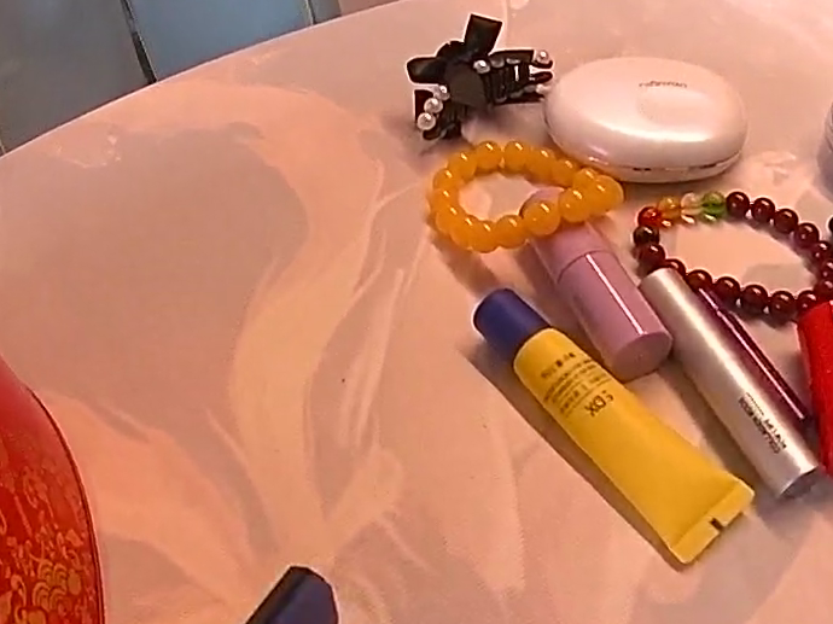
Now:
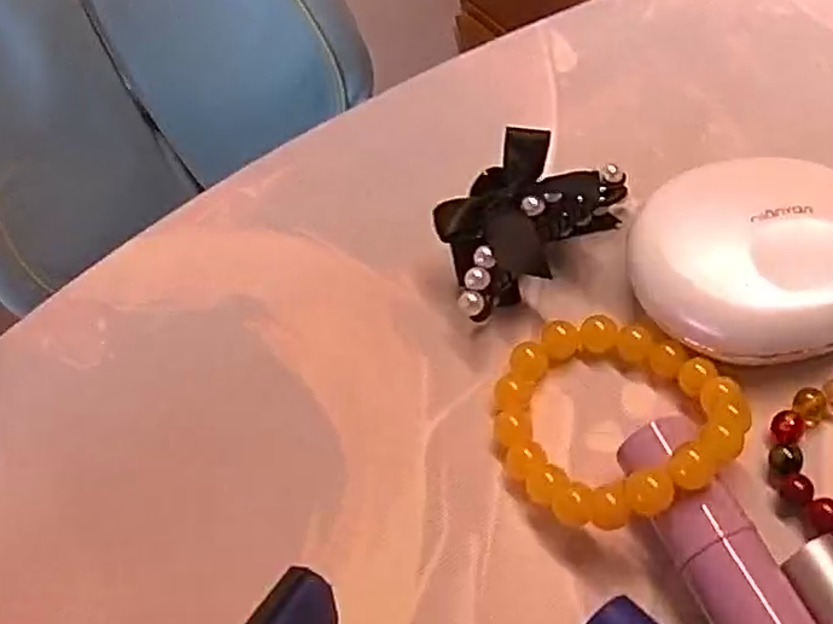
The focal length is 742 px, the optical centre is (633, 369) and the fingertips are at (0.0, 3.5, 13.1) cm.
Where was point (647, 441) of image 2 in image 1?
[543, 205]
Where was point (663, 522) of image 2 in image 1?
[548, 245]
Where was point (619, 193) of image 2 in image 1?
[546, 76]
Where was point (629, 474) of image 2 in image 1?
[527, 209]
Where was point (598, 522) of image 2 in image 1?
[500, 244]
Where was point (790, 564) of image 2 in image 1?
[643, 285]
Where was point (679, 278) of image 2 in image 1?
[580, 116]
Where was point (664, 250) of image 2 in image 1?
[572, 99]
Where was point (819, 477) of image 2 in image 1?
[671, 250]
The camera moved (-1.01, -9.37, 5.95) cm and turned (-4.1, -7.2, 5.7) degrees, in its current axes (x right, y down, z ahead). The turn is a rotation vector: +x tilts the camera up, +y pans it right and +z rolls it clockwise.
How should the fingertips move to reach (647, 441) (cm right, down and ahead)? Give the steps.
Match in image 1: (543, 205)
Lens distortion: small
Without the rotation = (543, 205) rotated by (4.1, 7.2, -5.7) degrees = (617, 155)
Disparity in y = 155 − 441 = -286 px
Pixels from centre = 155 − 369 = -214 px
Depth = (focal length × move down − pixels from centre × move ahead) ÷ disparity = (742 × (-9.37) − (-214) × 5.95) ÷ (-286) = (-6952.54 − (-1273.3)) ÷ (-286) = -5679.24 ÷ (-286) = 19.9 cm
Right of the camera = (x − centre x) × depth ÷ focal length = (647 − 633) × 19.9 ÷ 742 = 0.4 cm
Down from the camera = (y − centre y) × depth ÷ focal length = (441 − 369) × 19.9 ÷ 742 = 1.9 cm
Offset = (right, down, depth) − fingertips = (0.4, 1.9, 19.9) − (0.0, 3.5, 13.1) = (0.4, -1.6, 6.8) cm
Between the fingers? no
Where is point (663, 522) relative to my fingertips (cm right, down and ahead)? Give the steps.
Match in image 1: (548, 245)
Lens distortion: small
Without the rotation = (548, 245) rotated by (4.1, 7.2, -5.7) degrees = (626, 195)
Disparity in y = 195 − 522 = -327 px
Pixels from centre = 195 − 369 = -174 px
Depth = (focal length × move down − pixels from centre × move ahead) ÷ disparity = (742 × (-9.37) − (-174) × 5.95) ÷ (-327) = (-6952.54 − (-1035.3)) ÷ (-327) = -5917.24 ÷ (-327) = 18.1 cm
Right of the camera = (x − centre x) × depth ÷ focal length = (663 − 633) × 18.1 ÷ 742 = 0.7 cm
Down from the camera = (y − centre y) × depth ÷ focal length = (522 − 369) × 18.1 ÷ 742 = 3.7 cm
Offset = (right, down, depth) − fingertips = (0.7, 3.7, 18.1) − (0.0, 3.5, 13.1) = (0.7, 0.2, 5.0) cm
Between the fingers? no
